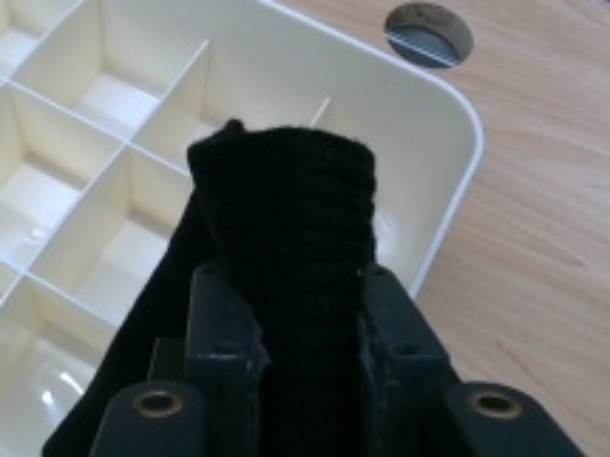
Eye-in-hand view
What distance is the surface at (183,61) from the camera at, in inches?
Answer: 10.9
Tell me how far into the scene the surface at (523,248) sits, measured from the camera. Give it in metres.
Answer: 0.301
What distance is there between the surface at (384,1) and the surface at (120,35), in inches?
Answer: 6.3
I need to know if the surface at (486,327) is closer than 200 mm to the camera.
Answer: No
